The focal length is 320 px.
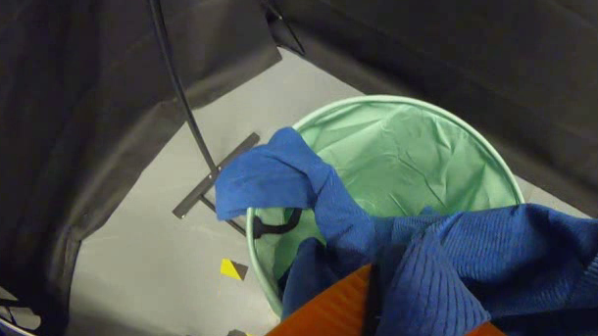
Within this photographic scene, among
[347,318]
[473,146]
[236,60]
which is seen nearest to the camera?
[347,318]

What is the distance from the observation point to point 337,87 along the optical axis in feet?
2.90

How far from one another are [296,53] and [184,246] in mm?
710

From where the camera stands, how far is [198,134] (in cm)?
60.5

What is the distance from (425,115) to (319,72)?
572 millimetres

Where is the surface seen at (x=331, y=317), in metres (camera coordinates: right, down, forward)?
(0.008, 0.064, 0.106)

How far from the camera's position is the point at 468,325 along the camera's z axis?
0.280 feet

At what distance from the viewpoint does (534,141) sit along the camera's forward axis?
26.85 inches

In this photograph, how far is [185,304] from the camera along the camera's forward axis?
2.236 ft

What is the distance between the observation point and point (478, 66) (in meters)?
0.60

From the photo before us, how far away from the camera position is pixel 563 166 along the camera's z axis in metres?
0.68

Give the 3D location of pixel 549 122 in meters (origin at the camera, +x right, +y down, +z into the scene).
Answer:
(0.627, -0.119, 0.600)

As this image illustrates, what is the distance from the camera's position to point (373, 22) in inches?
26.38

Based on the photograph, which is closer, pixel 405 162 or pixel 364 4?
pixel 405 162

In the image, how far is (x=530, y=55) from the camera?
19.33 inches

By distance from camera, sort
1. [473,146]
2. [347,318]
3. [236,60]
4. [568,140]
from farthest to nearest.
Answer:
[236,60] → [568,140] → [473,146] → [347,318]

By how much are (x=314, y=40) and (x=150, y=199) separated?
68.3 centimetres

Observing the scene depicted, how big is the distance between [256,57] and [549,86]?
815mm

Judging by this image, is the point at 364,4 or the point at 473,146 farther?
the point at 364,4

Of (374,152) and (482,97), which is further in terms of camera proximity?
(482,97)

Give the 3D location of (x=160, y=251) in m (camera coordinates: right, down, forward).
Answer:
(-0.372, 0.245, 0.734)

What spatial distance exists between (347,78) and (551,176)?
2.433 feet

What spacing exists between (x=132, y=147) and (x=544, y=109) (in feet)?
3.62
